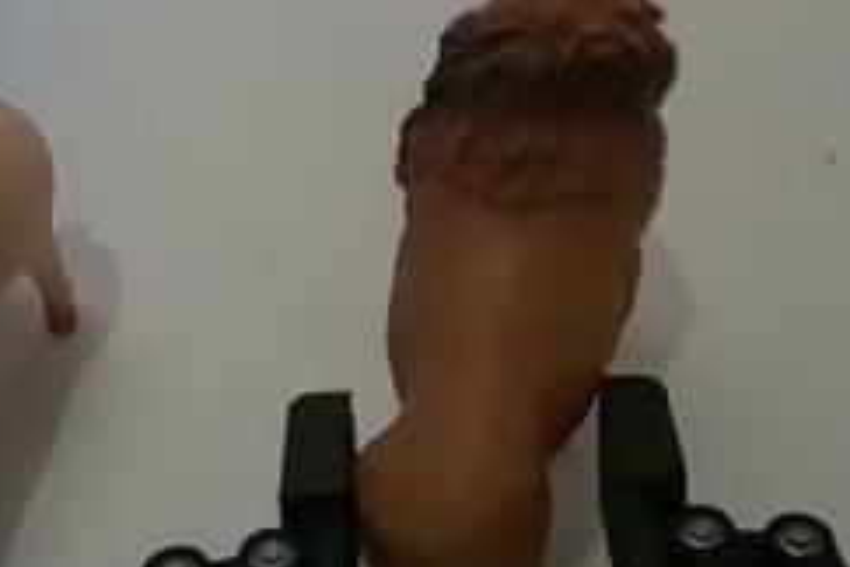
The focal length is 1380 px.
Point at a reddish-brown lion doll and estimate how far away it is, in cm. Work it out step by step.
Position in the image: (522, 257)
Opposite edges: (392, 293), (618, 344)
Size in pixels = √((618 - 392)² + (344 - 293)²) = 232 px
Actual size ≈ 2.8 cm
Depth = focal length · actual size / size in pixels = 1380 · 2.8 / 232 = 16.7 cm
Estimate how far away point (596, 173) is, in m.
0.168
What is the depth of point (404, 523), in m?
0.157
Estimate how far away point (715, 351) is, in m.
0.211
